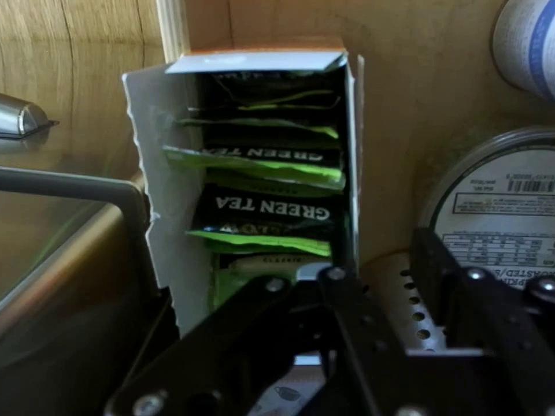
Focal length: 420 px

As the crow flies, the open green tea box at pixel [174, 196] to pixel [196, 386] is 104mm.
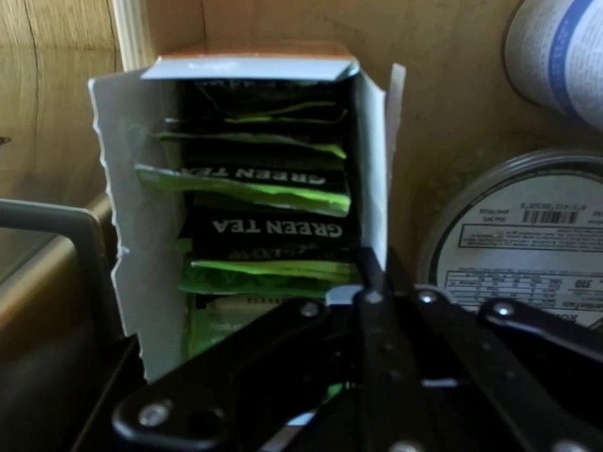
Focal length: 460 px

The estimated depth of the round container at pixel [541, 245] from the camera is 222mm.
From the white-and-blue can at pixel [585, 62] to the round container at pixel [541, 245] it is 86mm.
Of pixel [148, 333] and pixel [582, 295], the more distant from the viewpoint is pixel [582, 295].
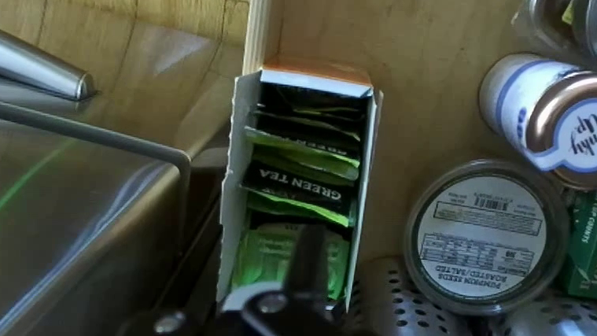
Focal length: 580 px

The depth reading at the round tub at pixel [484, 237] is 404mm.
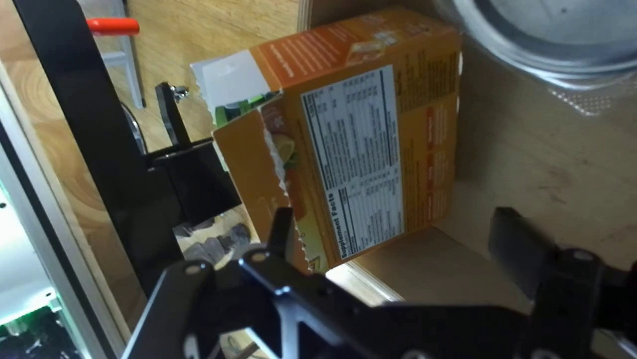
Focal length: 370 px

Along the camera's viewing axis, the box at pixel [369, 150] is 206mm out.
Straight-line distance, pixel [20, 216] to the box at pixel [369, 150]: 419mm.
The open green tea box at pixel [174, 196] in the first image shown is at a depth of 177mm.
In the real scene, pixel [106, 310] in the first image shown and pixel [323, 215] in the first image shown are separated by 111mm, point to point.
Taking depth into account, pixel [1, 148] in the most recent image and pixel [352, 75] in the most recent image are 424mm apart.
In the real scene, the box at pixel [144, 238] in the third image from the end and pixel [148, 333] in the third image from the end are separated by 38mm, point to point.
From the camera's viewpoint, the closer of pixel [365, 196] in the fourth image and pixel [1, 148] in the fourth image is pixel [365, 196] in the fourth image.
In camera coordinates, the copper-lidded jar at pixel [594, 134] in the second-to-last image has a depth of 304mm.
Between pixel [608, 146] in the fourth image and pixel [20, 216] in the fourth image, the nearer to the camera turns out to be pixel [608, 146] in the fourth image.
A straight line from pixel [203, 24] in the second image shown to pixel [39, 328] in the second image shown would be 167mm long.
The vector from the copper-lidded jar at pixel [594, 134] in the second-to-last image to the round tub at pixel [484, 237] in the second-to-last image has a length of 125mm.
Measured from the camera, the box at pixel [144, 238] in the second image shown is 167mm away.
